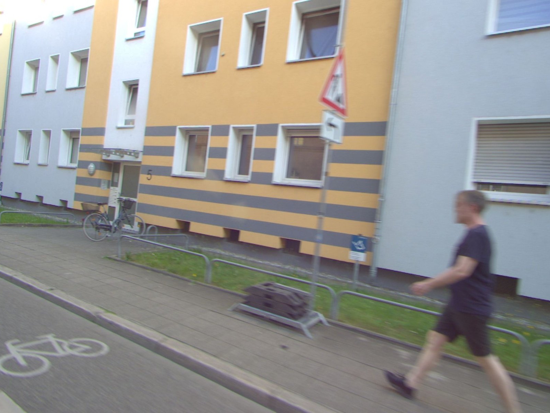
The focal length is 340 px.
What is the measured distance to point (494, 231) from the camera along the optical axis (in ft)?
8.38

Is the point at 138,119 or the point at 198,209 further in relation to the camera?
the point at 138,119

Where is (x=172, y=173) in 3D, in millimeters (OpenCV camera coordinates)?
(-2919, -898, 9669)

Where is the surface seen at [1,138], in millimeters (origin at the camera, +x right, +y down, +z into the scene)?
(-11806, -2831, 14874)

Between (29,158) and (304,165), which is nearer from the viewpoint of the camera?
(304,165)

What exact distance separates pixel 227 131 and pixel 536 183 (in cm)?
658

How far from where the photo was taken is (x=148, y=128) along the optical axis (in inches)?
405

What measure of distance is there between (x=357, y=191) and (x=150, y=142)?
6512 millimetres

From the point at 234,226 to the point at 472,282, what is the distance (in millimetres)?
6438

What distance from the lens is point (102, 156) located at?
1148 centimetres

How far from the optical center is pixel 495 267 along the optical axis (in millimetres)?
2494

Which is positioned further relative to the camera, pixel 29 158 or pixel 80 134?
pixel 29 158

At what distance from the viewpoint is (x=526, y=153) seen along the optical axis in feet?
18.8

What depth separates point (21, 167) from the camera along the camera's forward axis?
46.3ft

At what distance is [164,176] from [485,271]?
885 cm

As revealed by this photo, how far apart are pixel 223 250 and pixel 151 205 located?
113 inches

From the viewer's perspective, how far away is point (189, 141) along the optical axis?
10077mm

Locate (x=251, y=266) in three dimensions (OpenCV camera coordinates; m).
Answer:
(-0.54, 1.30, 7.64)

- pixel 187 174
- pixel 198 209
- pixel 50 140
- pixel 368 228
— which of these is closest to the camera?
pixel 368 228

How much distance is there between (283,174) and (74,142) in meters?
9.41

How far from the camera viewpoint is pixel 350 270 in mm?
7068

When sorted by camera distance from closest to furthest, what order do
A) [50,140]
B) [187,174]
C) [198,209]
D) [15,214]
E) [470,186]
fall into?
[470,186] → [198,209] → [187,174] → [15,214] → [50,140]

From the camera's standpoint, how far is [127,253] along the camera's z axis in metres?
7.48
